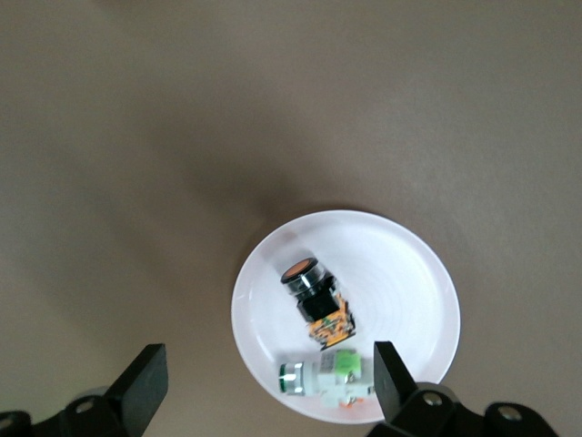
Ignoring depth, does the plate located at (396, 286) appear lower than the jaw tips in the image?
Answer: no
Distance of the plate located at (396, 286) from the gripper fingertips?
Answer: 153mm
